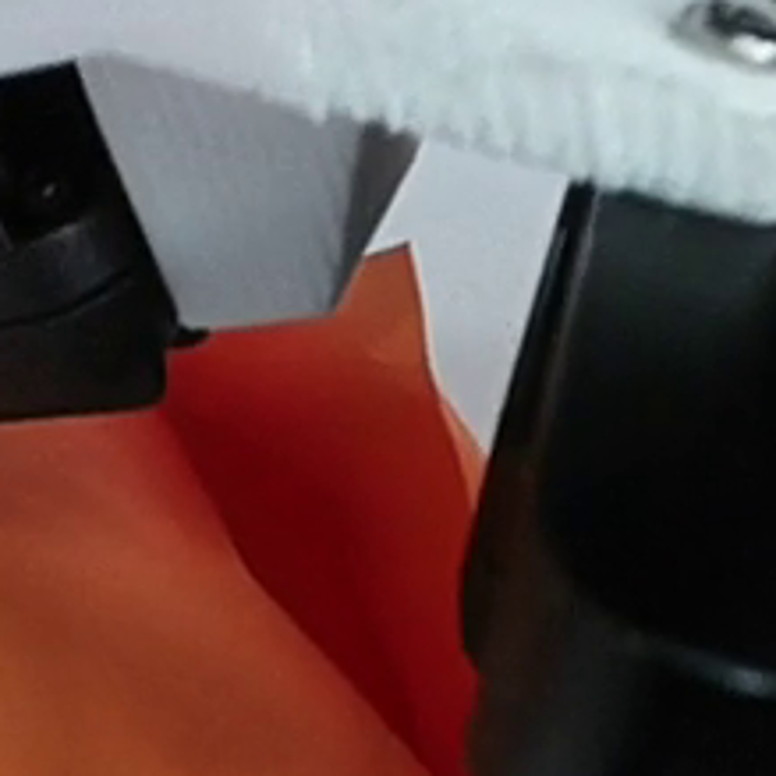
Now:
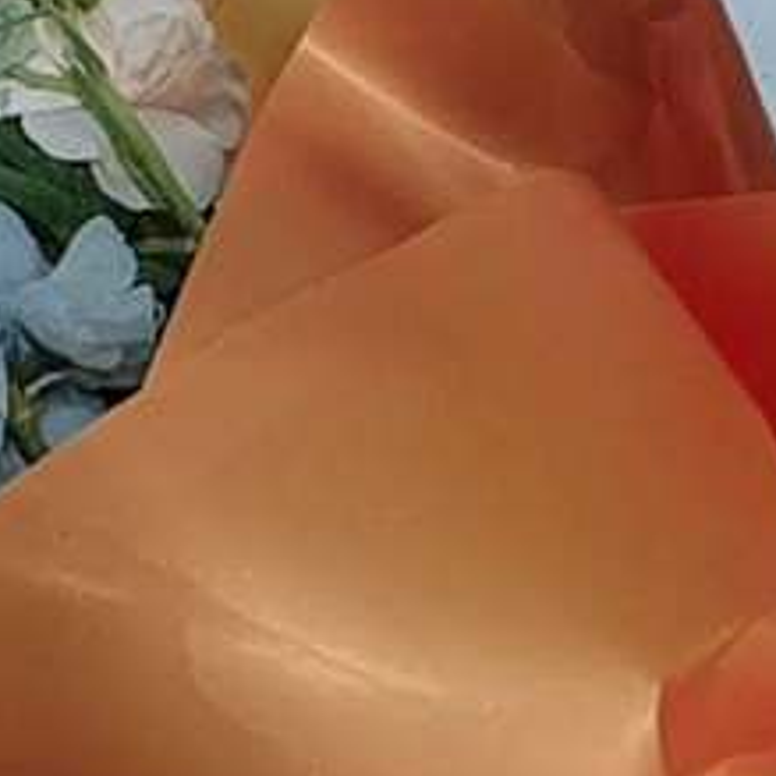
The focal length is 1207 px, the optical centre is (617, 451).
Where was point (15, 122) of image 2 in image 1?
out of view
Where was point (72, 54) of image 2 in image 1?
out of view
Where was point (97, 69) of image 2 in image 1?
out of view
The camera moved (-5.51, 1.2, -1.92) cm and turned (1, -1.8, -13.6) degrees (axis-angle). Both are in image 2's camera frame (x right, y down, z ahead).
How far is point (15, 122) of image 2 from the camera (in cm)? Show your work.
In image 1: out of view, so can't triangulate
Depth ≈ 19.4 cm
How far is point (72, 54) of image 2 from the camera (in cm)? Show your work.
In image 1: out of view, so can't triangulate
Depth ≈ 20.1 cm
